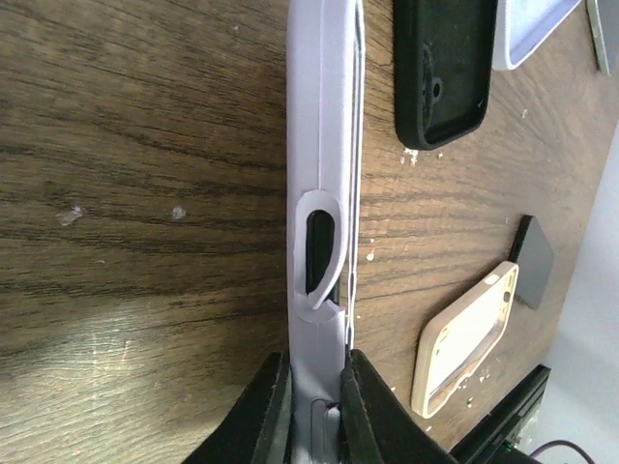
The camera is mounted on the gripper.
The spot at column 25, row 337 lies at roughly 8.5 cm from the camera.
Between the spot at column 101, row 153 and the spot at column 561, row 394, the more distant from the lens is the spot at column 561, row 394.
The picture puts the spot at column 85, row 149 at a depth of 8.5 cm.
